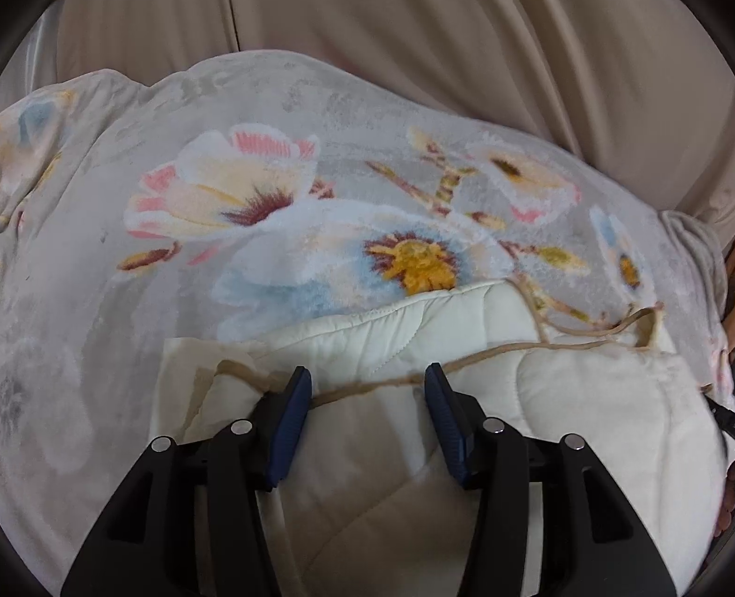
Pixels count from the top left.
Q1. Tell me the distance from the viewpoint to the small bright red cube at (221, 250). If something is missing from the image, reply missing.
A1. missing

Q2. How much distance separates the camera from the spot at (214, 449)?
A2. about 64 mm

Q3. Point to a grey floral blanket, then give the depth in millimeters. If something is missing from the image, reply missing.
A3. (134, 297), 145 mm

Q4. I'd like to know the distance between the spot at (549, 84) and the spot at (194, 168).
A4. about 485 mm

